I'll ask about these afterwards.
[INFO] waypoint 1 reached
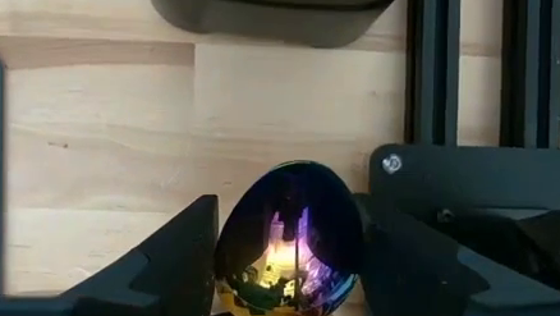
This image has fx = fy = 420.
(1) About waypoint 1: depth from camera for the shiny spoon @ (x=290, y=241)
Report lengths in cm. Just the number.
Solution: 9.2
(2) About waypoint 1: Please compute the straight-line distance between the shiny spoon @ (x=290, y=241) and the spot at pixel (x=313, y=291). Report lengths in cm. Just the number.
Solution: 1.2
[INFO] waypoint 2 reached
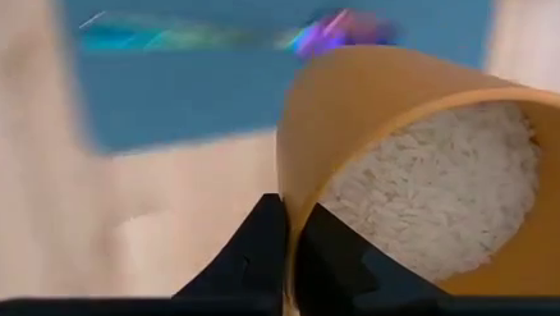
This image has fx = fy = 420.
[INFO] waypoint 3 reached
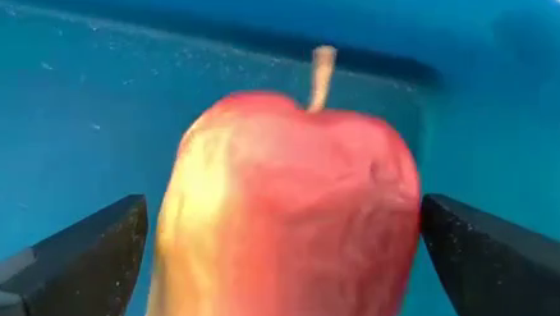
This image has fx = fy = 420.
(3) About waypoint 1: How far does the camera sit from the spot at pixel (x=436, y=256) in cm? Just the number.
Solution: 7.4
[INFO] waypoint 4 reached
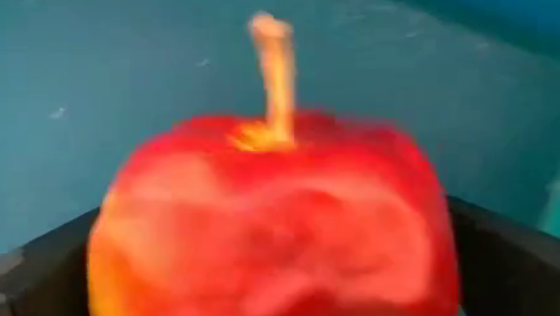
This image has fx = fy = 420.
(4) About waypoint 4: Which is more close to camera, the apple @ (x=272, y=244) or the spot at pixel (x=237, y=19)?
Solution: apple @ (x=272, y=244)
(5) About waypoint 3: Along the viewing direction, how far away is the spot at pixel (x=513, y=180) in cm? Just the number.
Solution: 13.0
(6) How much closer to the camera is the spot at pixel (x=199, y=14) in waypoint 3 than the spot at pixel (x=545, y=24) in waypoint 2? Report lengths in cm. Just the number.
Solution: 17.2
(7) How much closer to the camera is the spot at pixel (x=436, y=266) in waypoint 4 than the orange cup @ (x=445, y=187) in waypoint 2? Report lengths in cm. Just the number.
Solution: 5.9
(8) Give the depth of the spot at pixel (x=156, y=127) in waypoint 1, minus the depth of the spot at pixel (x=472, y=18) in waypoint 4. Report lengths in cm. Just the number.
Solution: 9.8
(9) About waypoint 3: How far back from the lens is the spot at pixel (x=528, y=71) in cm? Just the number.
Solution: 12.7
